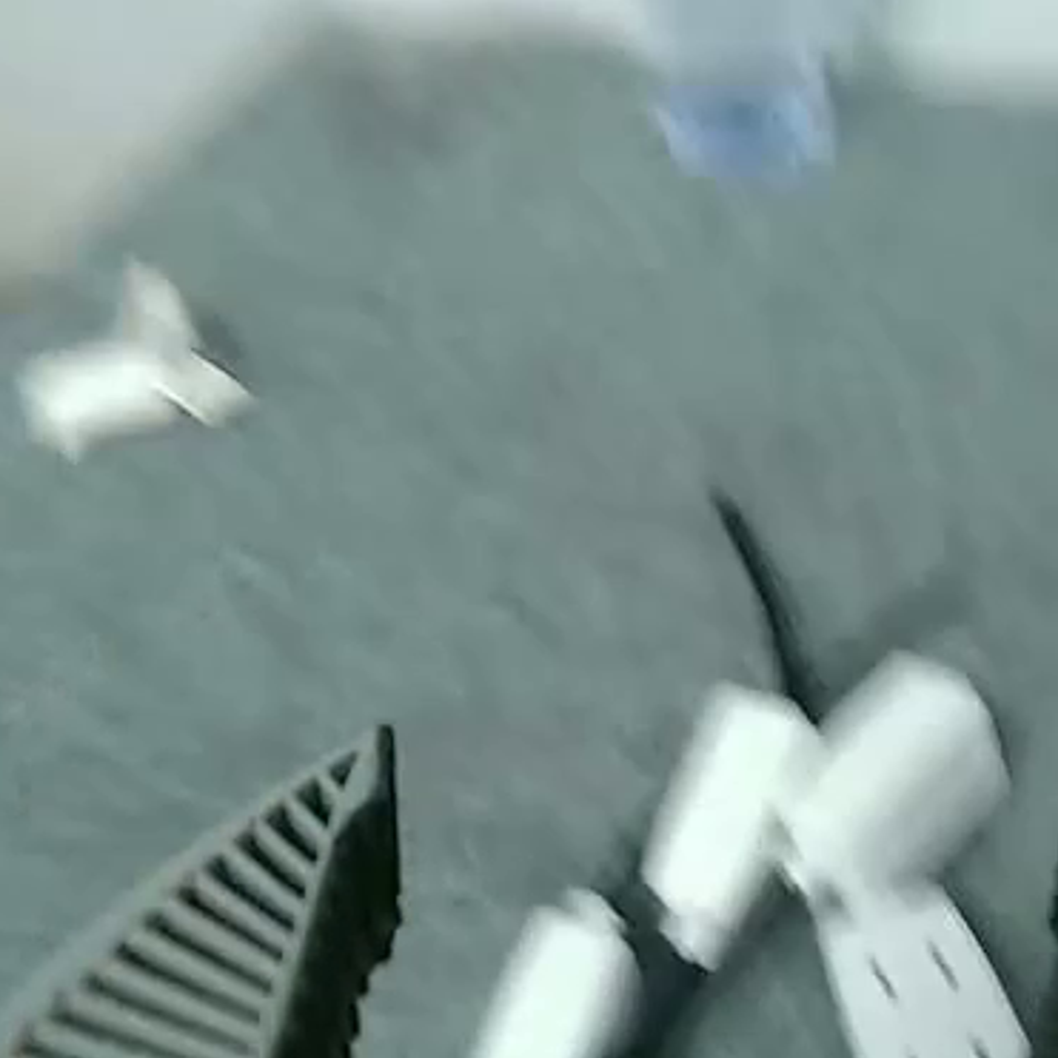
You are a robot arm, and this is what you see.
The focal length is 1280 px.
the white socket block seen at 911,777 distance from viewpoint = 26.9 cm
the white socket block seen at 911,777 - width = 3.7 cm
